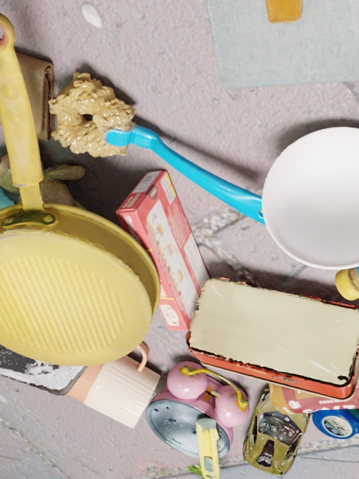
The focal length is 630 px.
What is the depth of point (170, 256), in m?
0.633
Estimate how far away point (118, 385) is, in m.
0.792
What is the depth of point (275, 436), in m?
0.776
